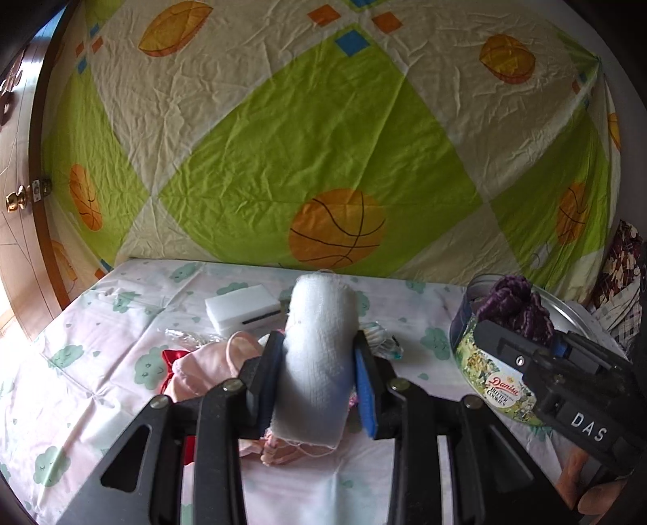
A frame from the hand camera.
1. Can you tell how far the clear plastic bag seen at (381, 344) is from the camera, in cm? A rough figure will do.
Depth: 24 cm.
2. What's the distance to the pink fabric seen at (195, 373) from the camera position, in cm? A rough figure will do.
The camera is 18 cm from the pink fabric seen at (195, 373).
